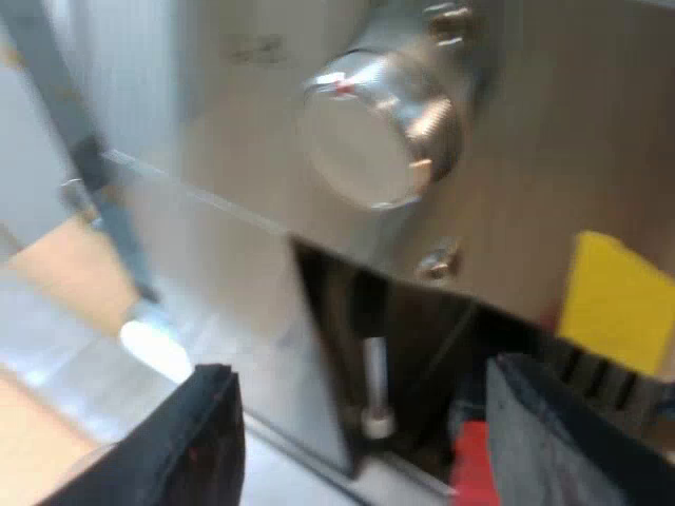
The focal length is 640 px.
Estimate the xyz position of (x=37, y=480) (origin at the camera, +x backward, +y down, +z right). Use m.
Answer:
(-0.393, 0.129, -0.188)

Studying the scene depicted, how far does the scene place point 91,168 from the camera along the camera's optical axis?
0.29 meters

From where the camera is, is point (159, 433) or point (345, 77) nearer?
point (159, 433)

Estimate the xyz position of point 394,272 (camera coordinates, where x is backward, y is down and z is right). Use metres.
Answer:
(-0.202, 0.001, 0.016)

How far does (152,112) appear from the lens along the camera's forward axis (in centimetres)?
23.0

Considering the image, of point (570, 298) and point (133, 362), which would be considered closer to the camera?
point (570, 298)

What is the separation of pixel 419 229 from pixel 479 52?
58 millimetres

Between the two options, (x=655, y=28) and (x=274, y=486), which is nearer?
(x=655, y=28)

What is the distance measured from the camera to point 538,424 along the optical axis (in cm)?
9.3

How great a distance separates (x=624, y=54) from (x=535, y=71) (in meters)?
0.02

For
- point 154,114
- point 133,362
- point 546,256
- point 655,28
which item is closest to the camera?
point 655,28

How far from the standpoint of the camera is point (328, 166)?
0.560 ft

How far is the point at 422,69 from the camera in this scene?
0.14 m

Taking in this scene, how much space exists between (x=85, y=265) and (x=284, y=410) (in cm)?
25.5

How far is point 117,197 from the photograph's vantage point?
0.29 m

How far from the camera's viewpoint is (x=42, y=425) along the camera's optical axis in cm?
41.6

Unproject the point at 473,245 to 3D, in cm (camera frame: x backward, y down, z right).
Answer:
(-17.6, -0.7, 3.5)

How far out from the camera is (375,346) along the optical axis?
26.8 cm

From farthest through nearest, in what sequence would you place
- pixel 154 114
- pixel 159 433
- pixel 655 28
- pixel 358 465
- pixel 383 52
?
1. pixel 358 465
2. pixel 154 114
3. pixel 383 52
4. pixel 655 28
5. pixel 159 433

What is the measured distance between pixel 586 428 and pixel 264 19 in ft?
0.43

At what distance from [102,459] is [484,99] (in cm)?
10.7

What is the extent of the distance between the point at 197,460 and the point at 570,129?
0.10 metres

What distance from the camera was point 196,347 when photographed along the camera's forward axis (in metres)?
0.35
